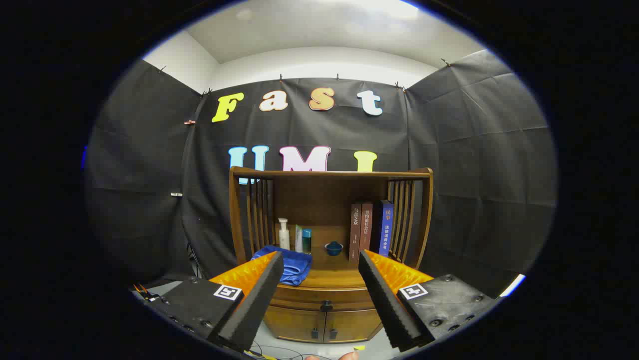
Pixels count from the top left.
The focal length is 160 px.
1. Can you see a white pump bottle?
Yes.
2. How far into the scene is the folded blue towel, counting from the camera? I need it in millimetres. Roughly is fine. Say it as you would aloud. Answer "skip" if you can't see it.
Four hundred twenty-one millimetres.
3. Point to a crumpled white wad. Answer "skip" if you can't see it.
skip
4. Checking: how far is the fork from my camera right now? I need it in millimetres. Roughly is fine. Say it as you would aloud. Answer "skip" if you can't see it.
skip
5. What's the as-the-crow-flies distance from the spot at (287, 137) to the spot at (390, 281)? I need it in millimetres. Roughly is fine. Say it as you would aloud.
One thousand one hundred sixteen millimetres.
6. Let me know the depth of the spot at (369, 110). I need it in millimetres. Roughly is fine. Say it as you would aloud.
One thousand seventy millimetres.
